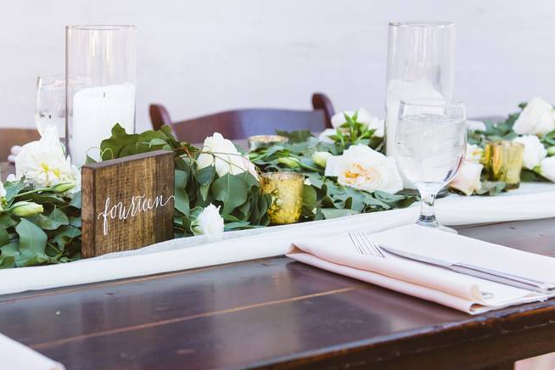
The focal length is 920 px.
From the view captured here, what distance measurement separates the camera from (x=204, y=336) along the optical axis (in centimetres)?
83

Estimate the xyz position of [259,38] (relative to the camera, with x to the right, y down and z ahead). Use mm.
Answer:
(-70, -558, 3524)

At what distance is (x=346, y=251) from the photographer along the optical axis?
3.45ft

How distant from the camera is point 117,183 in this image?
3.44 feet

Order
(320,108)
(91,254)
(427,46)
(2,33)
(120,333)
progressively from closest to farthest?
(120,333)
(91,254)
(427,46)
(320,108)
(2,33)

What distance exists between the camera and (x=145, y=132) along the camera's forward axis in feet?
3.81

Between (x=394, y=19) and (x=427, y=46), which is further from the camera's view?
(x=394, y=19)

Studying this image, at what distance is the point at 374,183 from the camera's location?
1.34 meters

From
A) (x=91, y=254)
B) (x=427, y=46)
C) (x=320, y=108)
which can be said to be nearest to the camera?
(x=91, y=254)

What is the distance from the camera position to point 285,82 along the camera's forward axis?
11.8 feet

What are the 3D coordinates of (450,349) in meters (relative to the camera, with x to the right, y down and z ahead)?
(0.17, 0.16, 0.89)

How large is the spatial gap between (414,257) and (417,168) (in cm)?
15

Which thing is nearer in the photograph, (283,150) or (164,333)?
(164,333)

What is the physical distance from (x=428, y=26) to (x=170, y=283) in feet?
2.08

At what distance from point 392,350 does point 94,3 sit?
8.92ft

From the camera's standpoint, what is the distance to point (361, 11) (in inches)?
141

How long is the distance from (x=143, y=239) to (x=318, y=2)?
2.60 meters

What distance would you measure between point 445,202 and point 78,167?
20.5 inches

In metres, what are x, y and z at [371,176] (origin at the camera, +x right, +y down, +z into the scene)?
(0.14, -0.01, 1.34)

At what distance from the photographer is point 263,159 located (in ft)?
4.71

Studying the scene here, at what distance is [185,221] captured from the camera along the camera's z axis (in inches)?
45.2

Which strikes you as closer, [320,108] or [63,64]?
[320,108]

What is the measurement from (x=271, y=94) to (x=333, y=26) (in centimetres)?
36
